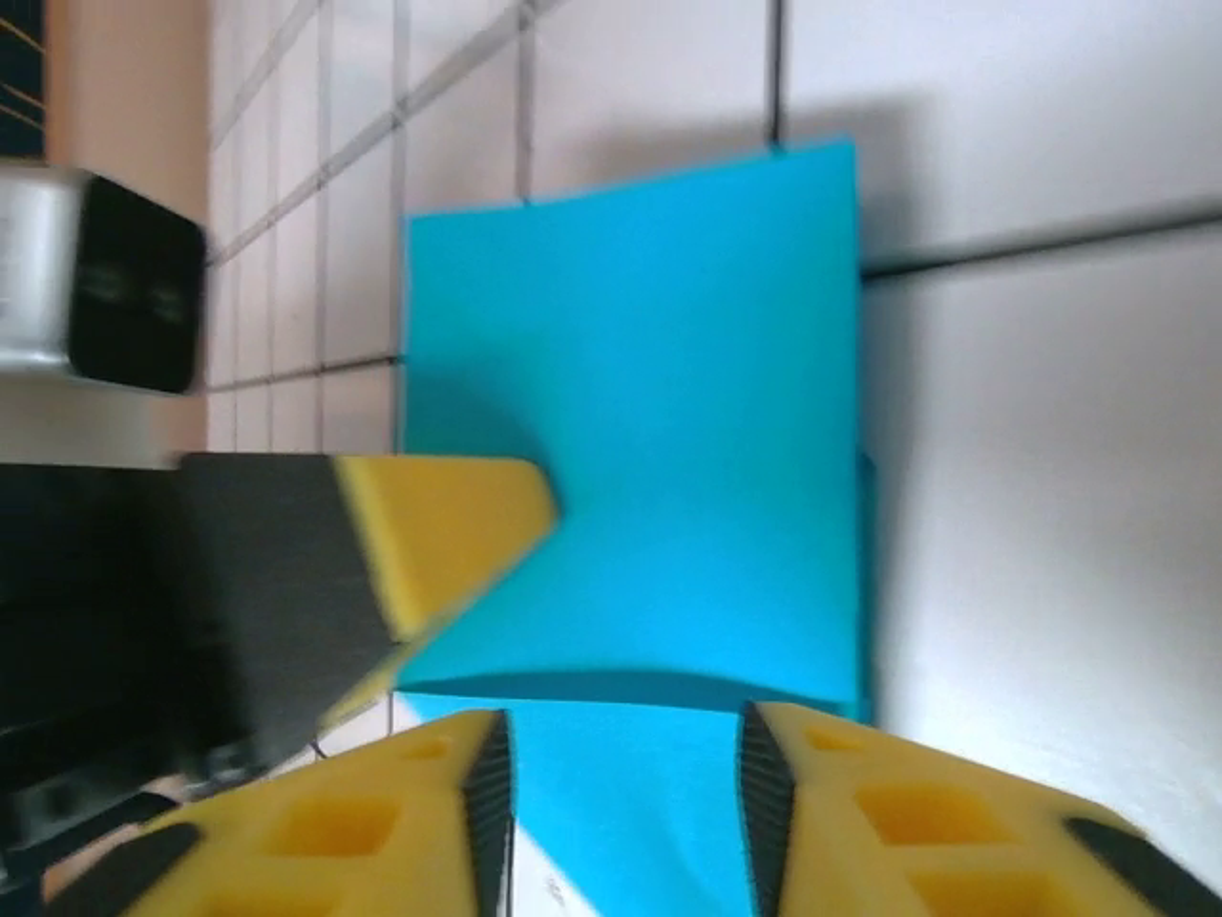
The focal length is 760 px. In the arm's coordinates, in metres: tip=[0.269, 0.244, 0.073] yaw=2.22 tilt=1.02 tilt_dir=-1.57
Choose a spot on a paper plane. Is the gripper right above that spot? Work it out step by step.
Paper plane: pixel (650, 402)
Going straight down, the gripper lands at: (916, 674)
Offset right in the picture: about -0.036 m
Offset up in the picture: about 0.051 m
Picture right, in the arm's axes = (cos(yaw), sin(yaw)) = (cos(2.22), sin(2.22)) = (-0.605, 0.797)
Picture up, in the arm's axes = (-sin(yaw), cos(yaw)) = (-0.797, -0.605)
Move = offset right * picture right + offset up * picture up = -0.036 * (-0.605, 0.797) + 0.051 * (-0.797, -0.605) = (-0.019, -0.060) m
New position = tip + move = (0.269, 0.244) + (-0.019, -0.060) = (0.250, 0.184) m
Length of the move = sqrt((-0.019)^2 + (-0.060)^2) = 0.063 m
Lined up (within 0.02 m)? 0.063 >= 0.02, so no
